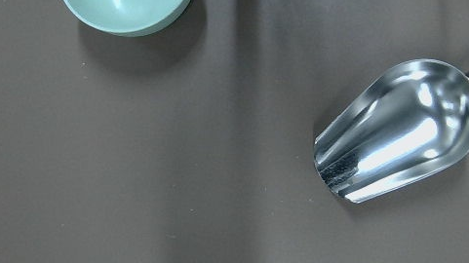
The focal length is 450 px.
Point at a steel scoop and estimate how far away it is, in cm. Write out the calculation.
Position in the image: (413, 123)
Endpoints: (421, 59), (463, 156)
Apparent size = √((463 - 421)² + (156 - 59)²) = 106 px
Physical size ≈ 9.1 cm
Depth = focal length × physical size / apparent size = 450 × 9.1 / 106 = 38.6 cm
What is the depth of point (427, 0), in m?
0.433
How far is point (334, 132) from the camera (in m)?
0.411
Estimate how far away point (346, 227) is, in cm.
42.2
